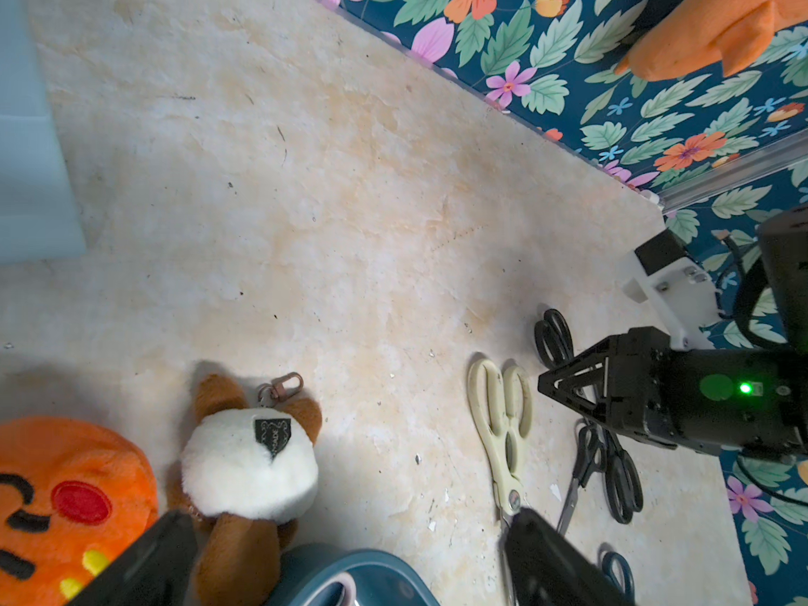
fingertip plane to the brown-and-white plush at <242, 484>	0.059 meters
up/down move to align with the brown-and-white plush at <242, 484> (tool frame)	down by 0.055 meters
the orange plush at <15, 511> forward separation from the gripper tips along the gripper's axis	0.018 meters
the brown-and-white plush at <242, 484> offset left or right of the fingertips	left by 0.055 meters
